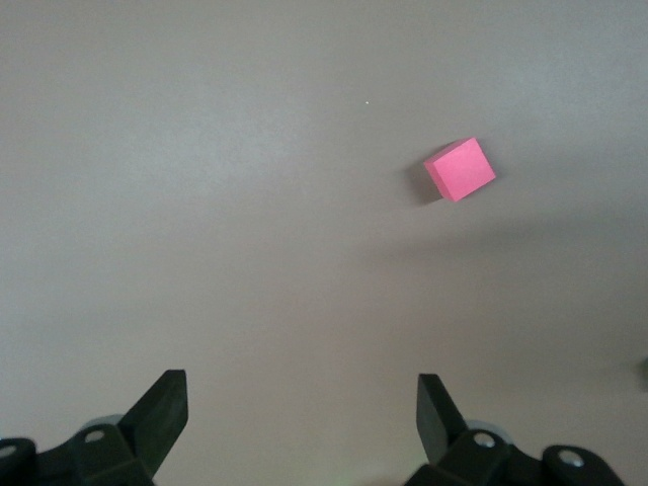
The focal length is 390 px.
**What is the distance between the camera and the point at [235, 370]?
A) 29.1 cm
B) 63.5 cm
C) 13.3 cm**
B)

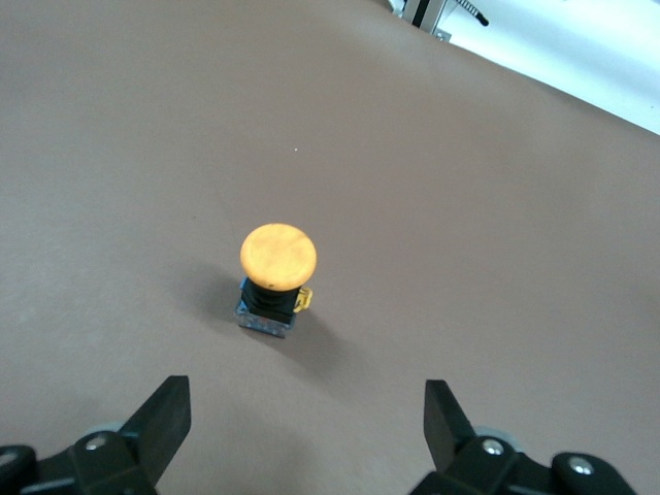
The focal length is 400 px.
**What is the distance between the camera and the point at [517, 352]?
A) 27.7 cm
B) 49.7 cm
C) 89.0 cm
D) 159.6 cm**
A)

